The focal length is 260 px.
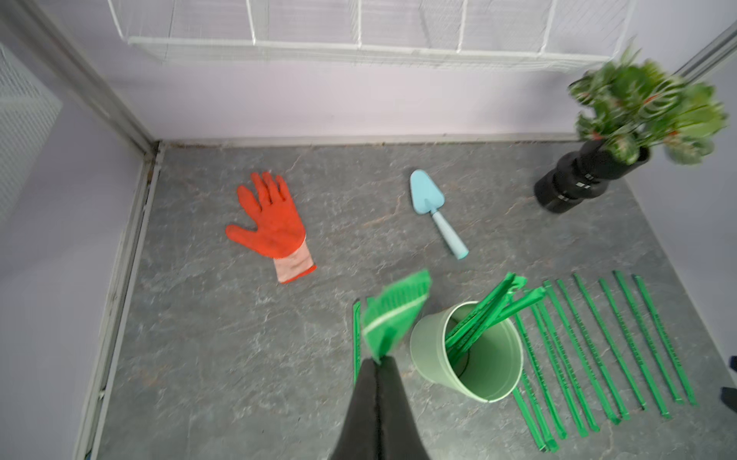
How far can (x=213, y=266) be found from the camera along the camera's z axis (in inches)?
18.43

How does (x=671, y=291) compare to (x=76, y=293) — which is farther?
(x=671, y=291)

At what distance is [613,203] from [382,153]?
57.9cm

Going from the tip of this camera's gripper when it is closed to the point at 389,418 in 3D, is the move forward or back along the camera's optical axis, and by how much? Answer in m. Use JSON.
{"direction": "back", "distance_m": 0.029}

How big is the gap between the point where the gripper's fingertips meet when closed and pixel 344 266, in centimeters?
40.5

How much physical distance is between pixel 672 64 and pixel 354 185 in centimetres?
72.9

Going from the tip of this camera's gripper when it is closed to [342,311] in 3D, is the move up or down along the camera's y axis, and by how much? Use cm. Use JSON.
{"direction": "down", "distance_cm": 9.3}

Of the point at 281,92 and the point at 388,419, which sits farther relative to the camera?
the point at 281,92

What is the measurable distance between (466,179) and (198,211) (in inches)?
22.67

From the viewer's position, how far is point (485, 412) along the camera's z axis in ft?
1.42

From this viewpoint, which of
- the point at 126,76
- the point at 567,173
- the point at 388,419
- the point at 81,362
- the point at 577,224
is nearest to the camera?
the point at 388,419

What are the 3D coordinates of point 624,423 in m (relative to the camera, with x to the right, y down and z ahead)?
(0.441, 0.322, 0.450)

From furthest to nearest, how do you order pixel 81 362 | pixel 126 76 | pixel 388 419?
1. pixel 126 76
2. pixel 81 362
3. pixel 388 419

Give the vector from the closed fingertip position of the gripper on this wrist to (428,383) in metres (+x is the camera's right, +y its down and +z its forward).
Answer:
(0.095, 0.197, 0.342)

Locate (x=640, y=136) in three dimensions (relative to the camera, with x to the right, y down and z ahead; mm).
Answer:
(415, -130, 399)

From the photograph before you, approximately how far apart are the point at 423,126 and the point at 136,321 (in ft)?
2.17

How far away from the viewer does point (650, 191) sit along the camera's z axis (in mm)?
631

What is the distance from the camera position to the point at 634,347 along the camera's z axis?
19.69 inches

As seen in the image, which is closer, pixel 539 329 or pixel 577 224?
pixel 539 329

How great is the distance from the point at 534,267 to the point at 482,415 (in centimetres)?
29.0

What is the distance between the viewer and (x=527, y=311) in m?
0.51

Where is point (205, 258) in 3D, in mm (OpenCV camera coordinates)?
(-303, 55, 472)

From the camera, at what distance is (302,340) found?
1.439 feet

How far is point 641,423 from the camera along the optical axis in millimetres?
453

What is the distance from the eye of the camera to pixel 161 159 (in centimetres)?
54.0

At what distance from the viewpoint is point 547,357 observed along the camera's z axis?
47.7cm

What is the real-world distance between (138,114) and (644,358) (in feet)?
3.54
